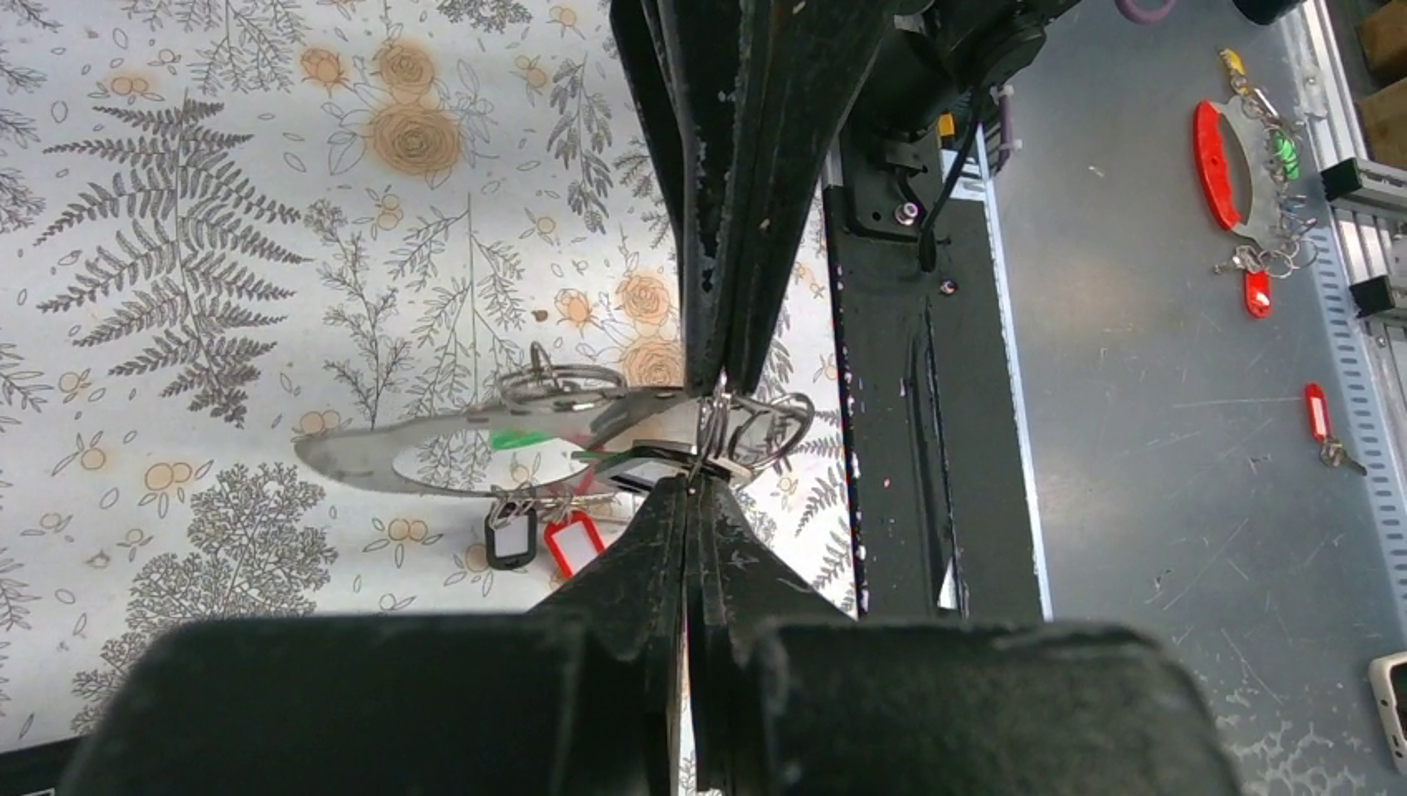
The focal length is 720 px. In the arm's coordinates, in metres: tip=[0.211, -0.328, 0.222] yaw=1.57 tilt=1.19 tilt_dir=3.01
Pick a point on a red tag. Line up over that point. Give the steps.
Red tag: at (573, 539)
Spot straight below the gripper: (559, 566)
Error right in the image ≈ 0.005 m
Error up in the image ≈ 0.012 m
Image right, in the arm's axes = (cos(yaw), sin(yaw)) = (cos(1.57), sin(1.57)) = (0.001, 1.000)
Image up, in the arm's axes = (-sin(yaw), cos(yaw)) = (-1.000, 0.001)
Move = error right × image right + error up × image up = 0.005 × (0.001, 1.000) + 0.012 × (-1.000, 0.001) = (-0.012, 0.005) m
New position = tip + move = (0.211, -0.328) + (-0.012, 0.005) = (0.199, -0.323) m
Length of the move = √((-0.012)² + 0.005²) = 0.013 m
Lined up already (within 0.02 m)? 0.013 < 0.02, so yes
